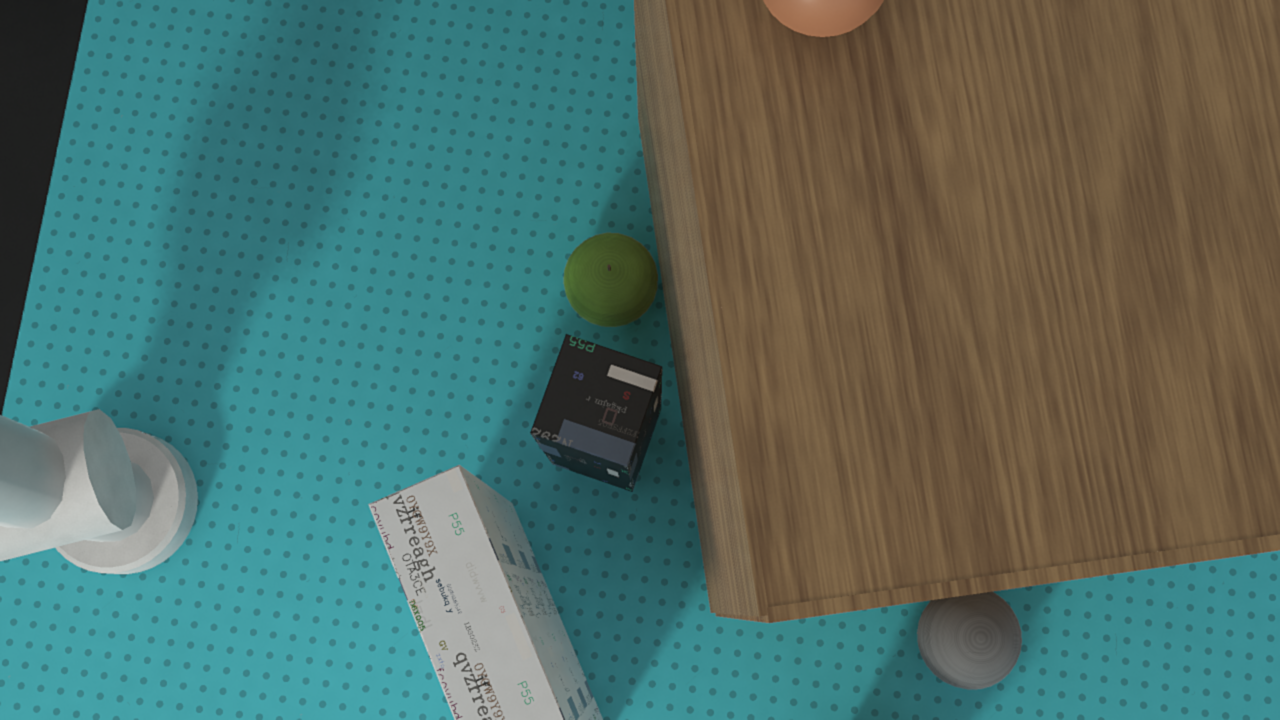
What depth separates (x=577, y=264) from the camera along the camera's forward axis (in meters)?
1.027

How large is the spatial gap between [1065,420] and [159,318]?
0.759 m

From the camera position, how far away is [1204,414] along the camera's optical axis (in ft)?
1.850

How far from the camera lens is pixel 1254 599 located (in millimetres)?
1036

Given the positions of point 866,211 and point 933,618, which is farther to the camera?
point 933,618

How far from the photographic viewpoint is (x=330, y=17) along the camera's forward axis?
3.696 ft

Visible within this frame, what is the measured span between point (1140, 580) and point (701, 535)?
336mm

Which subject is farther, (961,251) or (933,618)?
(933,618)

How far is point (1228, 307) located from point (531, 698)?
404mm

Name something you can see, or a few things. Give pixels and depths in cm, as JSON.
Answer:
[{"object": "box", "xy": [599, 412], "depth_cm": 87.0}]

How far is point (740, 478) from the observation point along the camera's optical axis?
56.1 centimetres

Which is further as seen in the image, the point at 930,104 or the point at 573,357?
the point at 573,357

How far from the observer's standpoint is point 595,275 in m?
1.019

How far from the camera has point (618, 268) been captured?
101.9cm

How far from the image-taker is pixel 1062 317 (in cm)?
57.2

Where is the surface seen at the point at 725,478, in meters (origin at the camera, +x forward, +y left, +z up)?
(0.642, -0.040, -0.055)

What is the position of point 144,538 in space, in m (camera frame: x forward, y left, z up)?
(1.018, 0.365, -0.132)

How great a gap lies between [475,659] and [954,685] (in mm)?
399
